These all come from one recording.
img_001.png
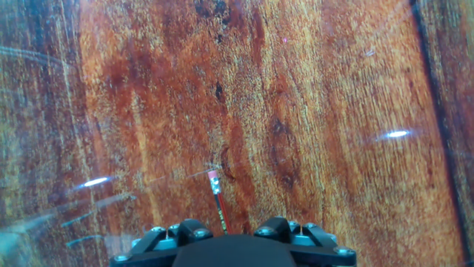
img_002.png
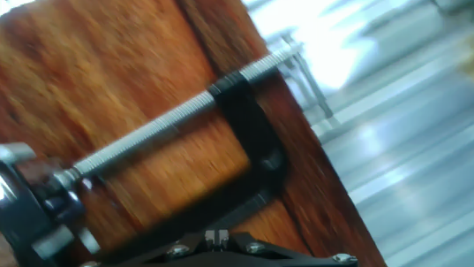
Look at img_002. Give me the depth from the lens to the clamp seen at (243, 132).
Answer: The camera is 41.9 centimetres from the clamp seen at (243, 132).
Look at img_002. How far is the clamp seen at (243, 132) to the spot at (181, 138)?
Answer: ~6.6 centimetres
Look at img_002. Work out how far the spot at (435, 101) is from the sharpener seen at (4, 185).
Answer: Somewhere around 43.3 centimetres.
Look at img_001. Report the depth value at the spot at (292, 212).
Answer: Its depth is about 34.4 centimetres.
